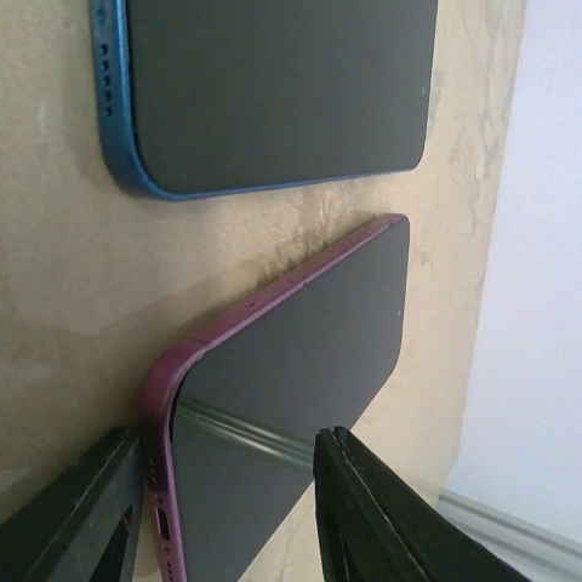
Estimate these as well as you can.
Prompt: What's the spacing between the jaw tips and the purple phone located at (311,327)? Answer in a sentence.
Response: The distance separating the purple phone located at (311,327) from the fingertips is 5.2 centimeters.

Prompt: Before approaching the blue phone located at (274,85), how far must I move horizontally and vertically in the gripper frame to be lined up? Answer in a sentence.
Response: Aligning the claw with the blue phone located at (274,85) in the gripper frame takes 0.9 centimeters right and 6.6 centimeters up.

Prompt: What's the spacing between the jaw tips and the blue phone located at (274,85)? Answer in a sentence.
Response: The distance separating the blue phone located at (274,85) from the fingertips is 7.7 centimeters.

